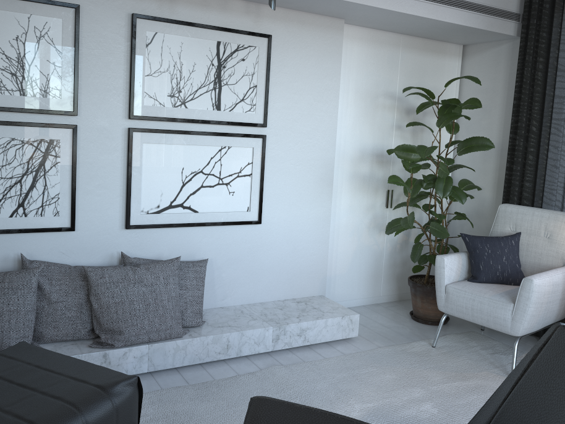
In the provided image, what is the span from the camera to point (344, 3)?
2904 mm

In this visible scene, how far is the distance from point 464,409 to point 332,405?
0.59m

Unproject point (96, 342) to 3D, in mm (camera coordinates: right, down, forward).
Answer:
(-865, 604, 2571)

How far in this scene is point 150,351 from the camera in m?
2.61

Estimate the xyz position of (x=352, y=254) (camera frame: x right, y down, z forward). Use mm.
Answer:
(475, 292, 3762)

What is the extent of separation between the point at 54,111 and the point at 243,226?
1196 mm

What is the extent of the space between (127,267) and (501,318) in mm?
1916

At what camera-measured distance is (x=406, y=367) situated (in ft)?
9.49

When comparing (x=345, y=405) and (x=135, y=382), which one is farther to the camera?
(x=345, y=405)

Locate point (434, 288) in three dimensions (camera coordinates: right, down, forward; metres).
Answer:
(0.96, 0.48, 3.50)

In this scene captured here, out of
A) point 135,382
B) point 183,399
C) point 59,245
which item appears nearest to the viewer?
point 135,382

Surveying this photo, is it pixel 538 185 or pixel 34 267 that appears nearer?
pixel 34 267

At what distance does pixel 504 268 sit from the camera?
310 cm

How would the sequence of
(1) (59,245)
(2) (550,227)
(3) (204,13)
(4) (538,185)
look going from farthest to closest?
(4) (538,185)
(2) (550,227)
(3) (204,13)
(1) (59,245)

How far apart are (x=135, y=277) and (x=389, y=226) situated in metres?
1.68

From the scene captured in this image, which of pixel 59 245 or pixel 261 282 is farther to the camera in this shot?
pixel 261 282

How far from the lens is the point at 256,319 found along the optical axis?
3.03 m

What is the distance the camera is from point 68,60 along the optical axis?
2554mm

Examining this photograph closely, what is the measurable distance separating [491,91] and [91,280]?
9.49ft

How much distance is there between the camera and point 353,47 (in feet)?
11.5

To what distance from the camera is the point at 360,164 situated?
12.1 ft

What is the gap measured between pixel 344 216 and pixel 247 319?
1046 mm

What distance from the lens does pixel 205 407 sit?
2.36 meters
